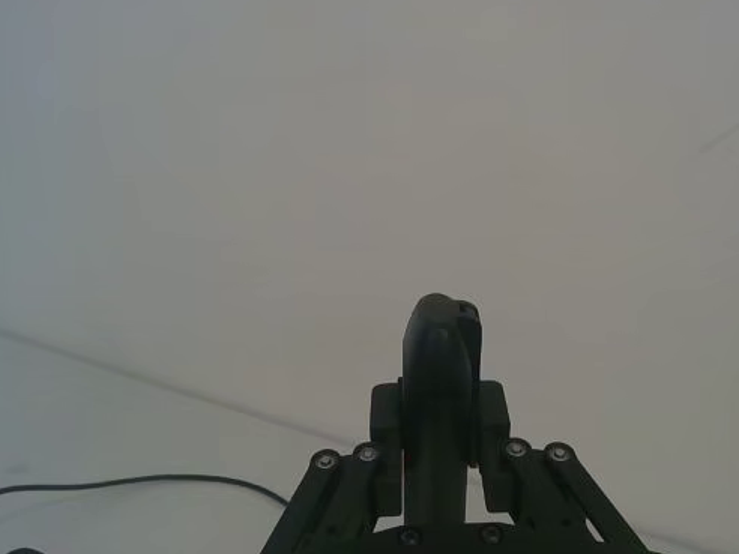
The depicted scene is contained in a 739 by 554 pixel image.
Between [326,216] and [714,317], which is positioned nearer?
[714,317]

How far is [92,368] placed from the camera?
71.6 centimetres

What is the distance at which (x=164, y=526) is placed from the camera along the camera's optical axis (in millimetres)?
469

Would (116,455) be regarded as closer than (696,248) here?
No

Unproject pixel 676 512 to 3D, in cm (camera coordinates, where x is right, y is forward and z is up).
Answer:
(28.0, 51.1, -21.6)

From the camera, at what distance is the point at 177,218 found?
64.1cm

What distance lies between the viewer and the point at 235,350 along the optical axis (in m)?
0.658

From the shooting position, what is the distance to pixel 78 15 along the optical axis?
62.2cm

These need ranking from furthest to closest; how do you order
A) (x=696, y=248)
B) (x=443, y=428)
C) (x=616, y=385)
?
(x=616, y=385), (x=696, y=248), (x=443, y=428)

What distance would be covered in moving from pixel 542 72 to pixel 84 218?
52.0 cm

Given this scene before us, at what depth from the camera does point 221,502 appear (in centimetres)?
50.2

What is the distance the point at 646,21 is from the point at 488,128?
14.1 cm

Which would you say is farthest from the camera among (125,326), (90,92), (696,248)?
(125,326)

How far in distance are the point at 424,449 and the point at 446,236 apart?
1.266 feet

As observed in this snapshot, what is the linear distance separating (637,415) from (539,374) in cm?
9.2

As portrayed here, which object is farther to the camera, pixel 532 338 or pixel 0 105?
pixel 0 105

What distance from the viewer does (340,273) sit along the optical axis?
581 millimetres

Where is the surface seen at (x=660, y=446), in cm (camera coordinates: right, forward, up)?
(25.9, 50.2, -15.1)

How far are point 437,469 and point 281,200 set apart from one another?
0.459 meters

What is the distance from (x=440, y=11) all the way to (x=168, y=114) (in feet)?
0.965

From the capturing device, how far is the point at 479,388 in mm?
162

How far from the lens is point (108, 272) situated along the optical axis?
0.699 m

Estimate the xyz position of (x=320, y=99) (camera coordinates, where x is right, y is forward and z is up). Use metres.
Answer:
(-0.043, 0.543, 0.160)
